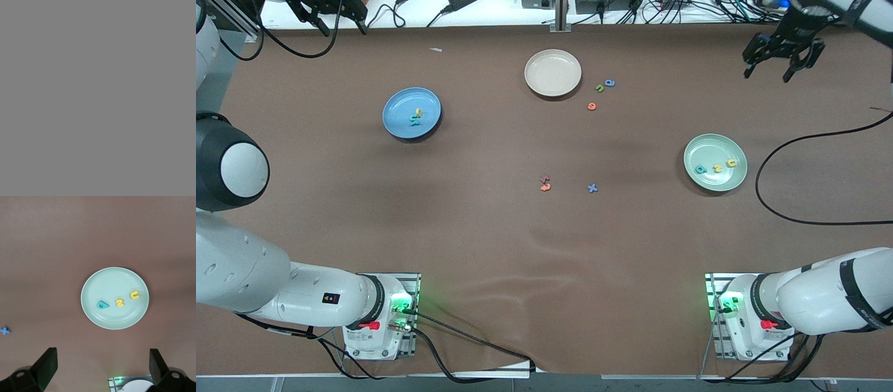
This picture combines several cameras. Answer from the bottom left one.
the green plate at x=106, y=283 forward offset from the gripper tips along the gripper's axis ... 12.2 inches
